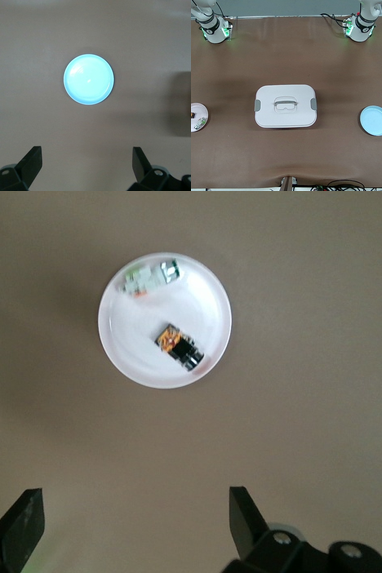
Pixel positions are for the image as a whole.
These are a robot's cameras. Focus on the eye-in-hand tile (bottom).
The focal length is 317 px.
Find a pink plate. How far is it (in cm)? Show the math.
Position in the image: (134, 347)
Opposite edges: (117, 272), (213, 368)
Span in pixels = sqrt((213 - 117)**2 + (368 - 272)**2) = 136 px
Physical span ~ 18.7 cm
Depth = focal length * physical span / span in pixels = 317 * 18.7 / 136 = 43.6 cm
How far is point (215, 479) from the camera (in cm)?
52.3
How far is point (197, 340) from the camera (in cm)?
45.2
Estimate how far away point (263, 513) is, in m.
0.538
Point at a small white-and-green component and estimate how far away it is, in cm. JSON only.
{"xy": [153, 277], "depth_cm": 40.0}
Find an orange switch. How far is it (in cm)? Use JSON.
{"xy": [179, 346], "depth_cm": 43.4}
